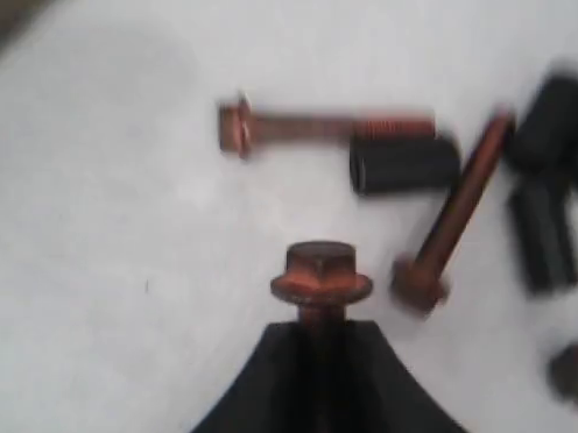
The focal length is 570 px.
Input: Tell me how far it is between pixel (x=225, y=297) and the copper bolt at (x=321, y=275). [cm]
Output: 6.7 cm.
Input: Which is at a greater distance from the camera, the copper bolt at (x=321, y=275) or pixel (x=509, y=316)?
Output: Pixel (x=509, y=316).
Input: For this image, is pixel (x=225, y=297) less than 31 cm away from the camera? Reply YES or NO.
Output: YES.
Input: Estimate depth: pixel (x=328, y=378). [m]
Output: 0.105 m.
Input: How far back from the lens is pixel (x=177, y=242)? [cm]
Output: 16.5 cm.
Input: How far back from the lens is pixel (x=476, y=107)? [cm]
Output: 16.6 cm.
